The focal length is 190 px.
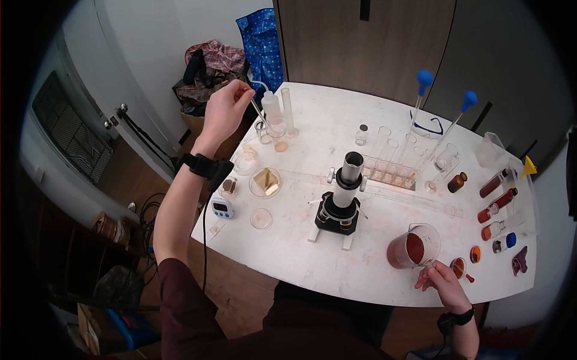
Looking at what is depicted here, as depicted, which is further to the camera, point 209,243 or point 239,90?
point 209,243

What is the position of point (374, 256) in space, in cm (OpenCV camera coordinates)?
(19.0, 21.0, 41.4)

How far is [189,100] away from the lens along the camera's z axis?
114.8cm

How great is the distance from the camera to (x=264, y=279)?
104.7cm

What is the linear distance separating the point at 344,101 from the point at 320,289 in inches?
27.71

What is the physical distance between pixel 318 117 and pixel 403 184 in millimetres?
397

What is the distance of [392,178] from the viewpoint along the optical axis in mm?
511

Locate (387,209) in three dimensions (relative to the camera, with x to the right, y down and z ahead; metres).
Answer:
(0.245, 0.097, 0.476)

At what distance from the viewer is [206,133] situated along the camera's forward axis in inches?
11.83

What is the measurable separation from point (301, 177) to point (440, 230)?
1.545 feet

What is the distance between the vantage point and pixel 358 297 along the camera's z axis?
14.20 inches

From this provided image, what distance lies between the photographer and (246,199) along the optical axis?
0.525 metres

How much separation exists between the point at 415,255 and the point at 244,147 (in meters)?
0.623

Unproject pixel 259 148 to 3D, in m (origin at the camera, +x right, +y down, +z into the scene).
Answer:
(-0.141, -0.093, 0.623)

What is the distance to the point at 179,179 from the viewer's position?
0.917 feet

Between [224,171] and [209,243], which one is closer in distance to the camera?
[224,171]

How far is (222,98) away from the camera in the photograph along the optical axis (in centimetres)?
30.6

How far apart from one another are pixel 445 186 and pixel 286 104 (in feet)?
1.978

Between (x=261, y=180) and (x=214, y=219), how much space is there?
183 mm

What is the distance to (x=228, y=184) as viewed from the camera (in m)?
0.522
